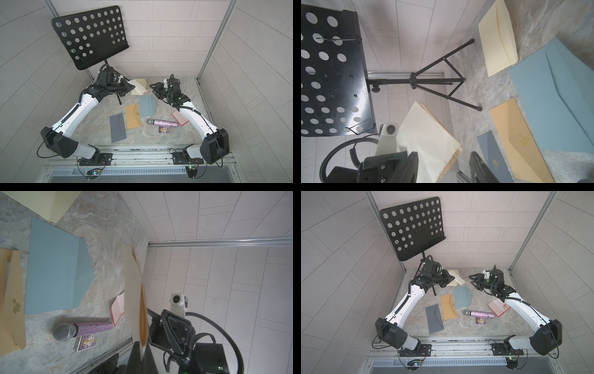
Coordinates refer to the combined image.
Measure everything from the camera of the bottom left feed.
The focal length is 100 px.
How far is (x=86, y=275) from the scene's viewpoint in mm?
372

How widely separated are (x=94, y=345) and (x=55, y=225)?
1.384 feet

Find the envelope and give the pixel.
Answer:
(132, 289)

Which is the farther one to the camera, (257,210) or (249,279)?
(249,279)

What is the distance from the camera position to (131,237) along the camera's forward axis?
560 millimetres

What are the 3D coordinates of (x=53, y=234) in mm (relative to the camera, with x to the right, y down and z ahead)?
(-236, -131, 272)

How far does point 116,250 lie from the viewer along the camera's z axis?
0.485 meters

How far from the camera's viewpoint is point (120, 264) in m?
0.526

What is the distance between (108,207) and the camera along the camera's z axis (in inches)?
16.09

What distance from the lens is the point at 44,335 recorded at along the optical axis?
290 mm

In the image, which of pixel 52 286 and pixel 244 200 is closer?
pixel 52 286

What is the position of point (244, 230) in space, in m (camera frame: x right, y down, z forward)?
(0.491, -0.255, 0.488)

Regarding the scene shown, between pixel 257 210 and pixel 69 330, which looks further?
pixel 257 210

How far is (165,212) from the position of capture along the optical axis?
19.31 inches

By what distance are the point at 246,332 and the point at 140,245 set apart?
74.2 centimetres

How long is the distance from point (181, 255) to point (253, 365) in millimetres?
671

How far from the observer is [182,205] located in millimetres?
439

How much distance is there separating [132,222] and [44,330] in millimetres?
559
